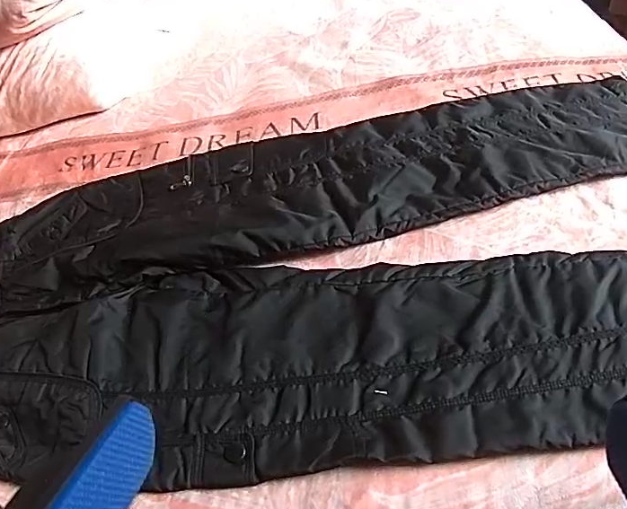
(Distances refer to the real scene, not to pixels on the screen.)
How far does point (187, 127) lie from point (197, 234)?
280 millimetres

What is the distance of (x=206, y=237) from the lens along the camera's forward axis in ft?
1.956

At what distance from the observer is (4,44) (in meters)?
0.849

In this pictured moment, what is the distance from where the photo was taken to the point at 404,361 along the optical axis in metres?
0.471

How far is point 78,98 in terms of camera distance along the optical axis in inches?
34.71

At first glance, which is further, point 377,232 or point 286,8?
point 286,8

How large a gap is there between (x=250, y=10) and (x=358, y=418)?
0.932m

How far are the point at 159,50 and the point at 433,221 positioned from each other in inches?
28.84

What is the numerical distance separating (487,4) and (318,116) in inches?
18.28

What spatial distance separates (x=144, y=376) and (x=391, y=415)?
0.241m

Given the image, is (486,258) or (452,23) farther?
(452,23)

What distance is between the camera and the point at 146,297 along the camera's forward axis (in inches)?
22.69

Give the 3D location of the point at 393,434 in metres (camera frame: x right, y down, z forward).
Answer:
(0.062, 0.144, 0.422)

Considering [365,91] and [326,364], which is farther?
[365,91]

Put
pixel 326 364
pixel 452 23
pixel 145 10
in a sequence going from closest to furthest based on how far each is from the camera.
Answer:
pixel 326 364
pixel 452 23
pixel 145 10

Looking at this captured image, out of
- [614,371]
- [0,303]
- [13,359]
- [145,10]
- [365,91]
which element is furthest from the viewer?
[145,10]

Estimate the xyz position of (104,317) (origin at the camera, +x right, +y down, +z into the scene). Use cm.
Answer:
(-22.6, 6.7, 56.2)

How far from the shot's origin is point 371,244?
1.901ft

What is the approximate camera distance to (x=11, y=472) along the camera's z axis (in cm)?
45.3

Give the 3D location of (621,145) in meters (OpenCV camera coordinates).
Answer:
(0.382, -0.138, 0.605)

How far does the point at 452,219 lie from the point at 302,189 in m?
0.174

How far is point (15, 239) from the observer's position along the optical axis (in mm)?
689

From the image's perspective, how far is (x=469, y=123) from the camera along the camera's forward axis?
66.9 cm
